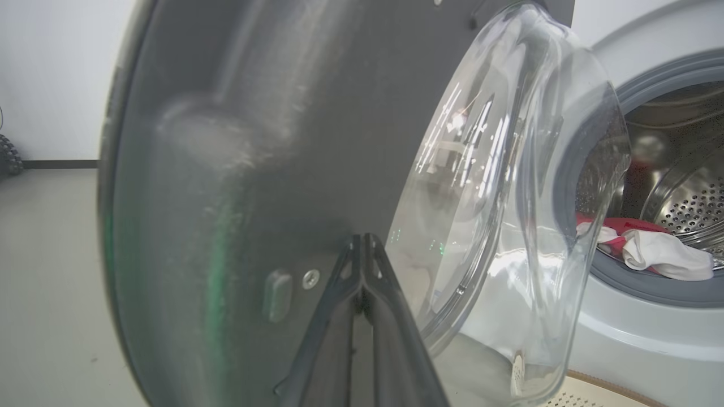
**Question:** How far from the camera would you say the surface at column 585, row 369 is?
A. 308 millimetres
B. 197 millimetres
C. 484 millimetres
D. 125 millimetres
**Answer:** C

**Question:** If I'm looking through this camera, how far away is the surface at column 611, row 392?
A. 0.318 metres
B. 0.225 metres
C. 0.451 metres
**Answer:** C

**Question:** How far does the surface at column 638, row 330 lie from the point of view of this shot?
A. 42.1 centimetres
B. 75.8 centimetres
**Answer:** A

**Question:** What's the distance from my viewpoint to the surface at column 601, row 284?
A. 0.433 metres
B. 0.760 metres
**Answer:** A

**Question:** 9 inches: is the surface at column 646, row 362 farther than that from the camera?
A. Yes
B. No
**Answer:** A

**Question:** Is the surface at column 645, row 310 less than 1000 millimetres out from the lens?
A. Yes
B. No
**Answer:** A

